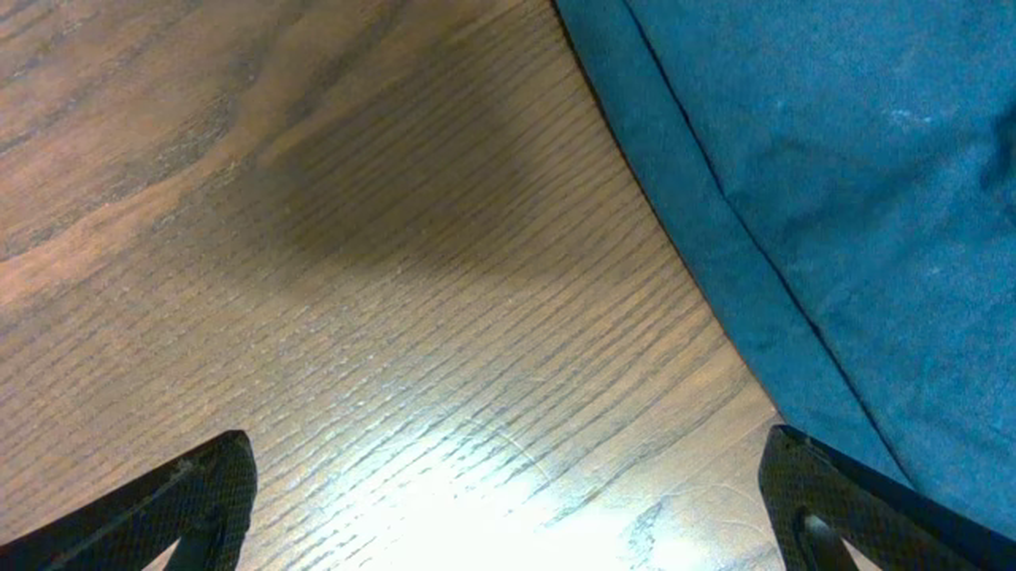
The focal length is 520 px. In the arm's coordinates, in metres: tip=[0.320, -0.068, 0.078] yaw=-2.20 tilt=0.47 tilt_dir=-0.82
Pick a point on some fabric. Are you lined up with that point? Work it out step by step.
Fabric: pixel (813, 116)
Going straight down, the gripper lands at: (479, 390)
Gap right in the picture ≈ 0.116 m
Gap up in the picture ≈ 0.098 m
Picture right, in the arm's axes = (cos(yaw), sin(yaw)) = (cos(-2.20), sin(-2.20)) = (-0.589, -0.808)
Picture up, in the arm's axes = (-sin(yaw), cos(yaw)) = (0.808, -0.589)
Move = gap right · picture right + gap up · picture up = 0.116 · (-0.589, -0.808) + 0.098 · (0.808, -0.589) = (0.011, -0.151) m
New position = tip + move = (0.320, -0.068) + (0.011, -0.151) = (0.331, -0.219) m
Length of the move = √(0.011² + (-0.151)²) = 0.151 m
Lined up (within 0.02 m)? 0.151 ≥ 0.02, so no
